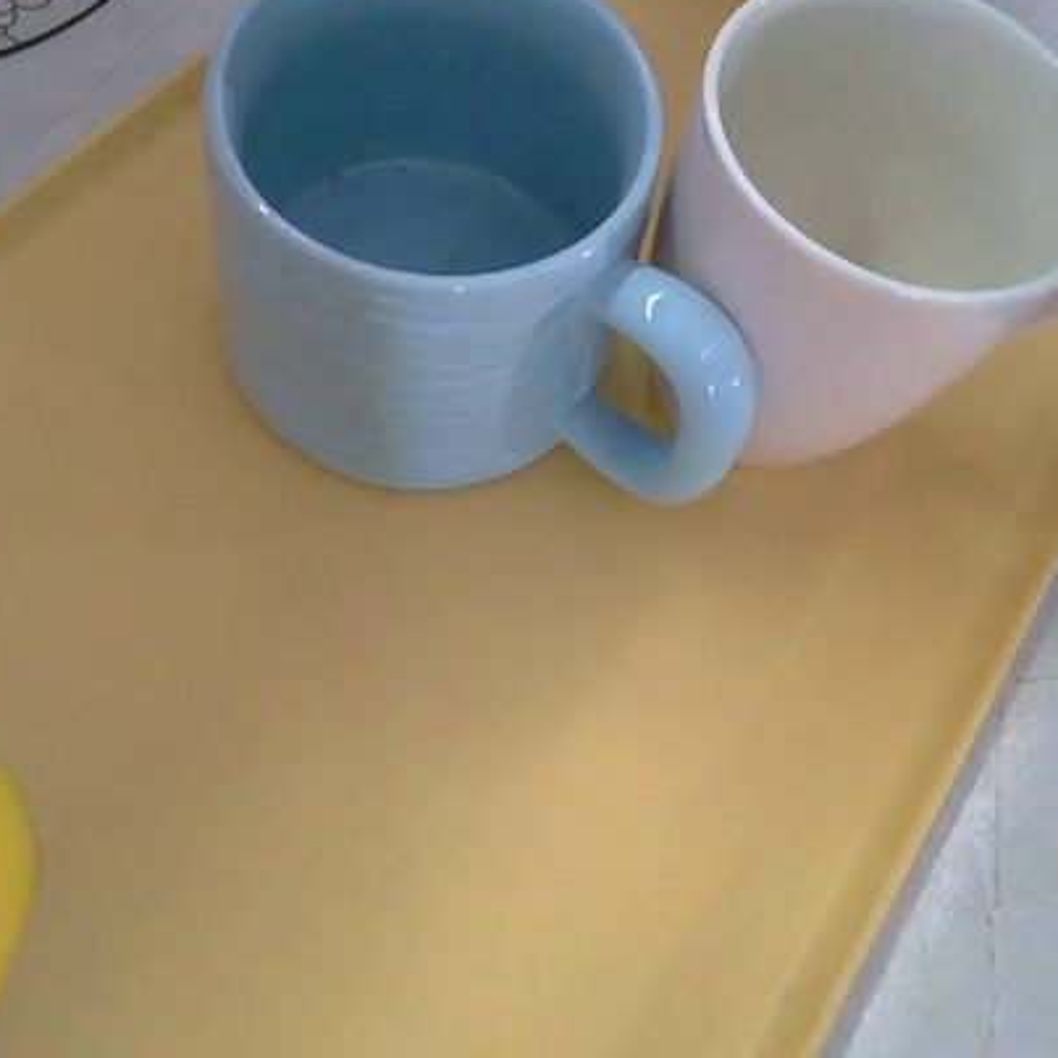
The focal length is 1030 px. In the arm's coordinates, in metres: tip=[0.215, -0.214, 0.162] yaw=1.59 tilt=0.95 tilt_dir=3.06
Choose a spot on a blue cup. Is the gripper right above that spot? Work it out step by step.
Blue cup: at (429, 219)
Spot straight below the gripper: (457, 912)
Offset right in the image ≈ -0.013 m
Offset up in the image ≈ 0.172 m
Image right, in the arm's axes = (cos(yaw), sin(yaw)) = (cos(1.59), sin(1.59)) = (-0.019, 1.000)
Image up, in the arm's axes = (-sin(yaw), cos(yaw)) = (-1.000, -0.019)
Move = offset right × image right + offset up × image up = -0.013 × (-0.019, 1.000) + 0.172 × (-1.000, -0.019) = (-0.172, -0.016) m
Target = tip + move = (0.215, -0.214) + (-0.172, -0.016) = (0.043, -0.230) m
Distance to move = √((-0.172)² + (-0.016)²) = 0.173 m
Lined up (within 0.02 m)? 0.173 ≥ 0.02, so no
